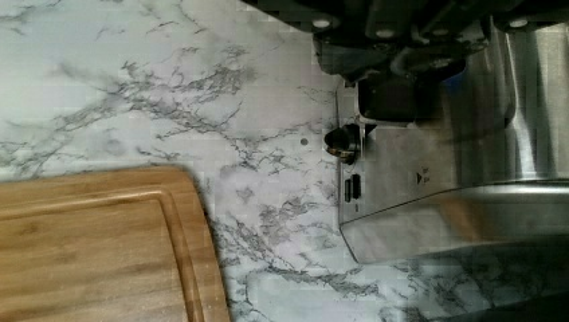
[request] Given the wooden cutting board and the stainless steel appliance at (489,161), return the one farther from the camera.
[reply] The wooden cutting board.
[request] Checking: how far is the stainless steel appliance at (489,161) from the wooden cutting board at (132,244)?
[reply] About 0.222 m.
